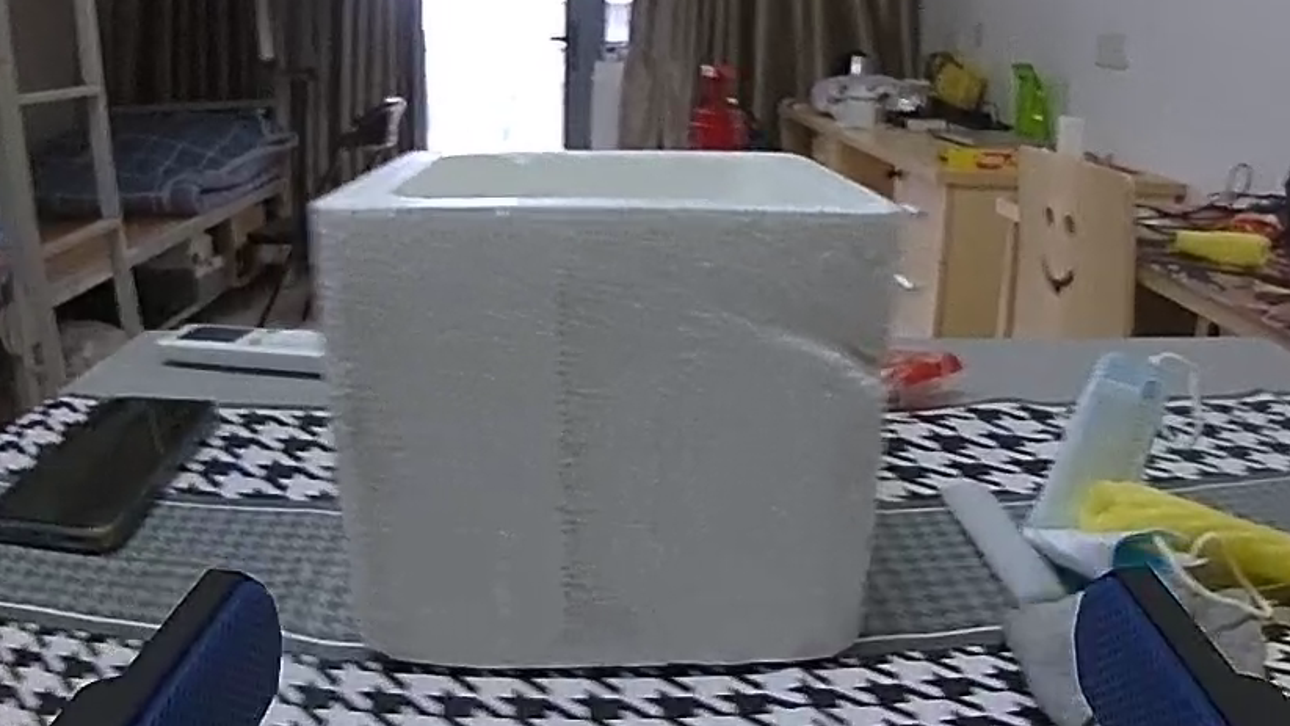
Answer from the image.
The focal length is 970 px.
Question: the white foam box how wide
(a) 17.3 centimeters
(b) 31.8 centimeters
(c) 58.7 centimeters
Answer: a

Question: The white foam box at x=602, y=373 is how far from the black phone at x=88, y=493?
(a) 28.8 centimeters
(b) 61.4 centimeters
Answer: a

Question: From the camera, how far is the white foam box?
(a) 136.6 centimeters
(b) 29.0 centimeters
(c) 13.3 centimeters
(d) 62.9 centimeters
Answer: b

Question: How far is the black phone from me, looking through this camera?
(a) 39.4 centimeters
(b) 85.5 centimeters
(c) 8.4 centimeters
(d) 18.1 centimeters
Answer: a

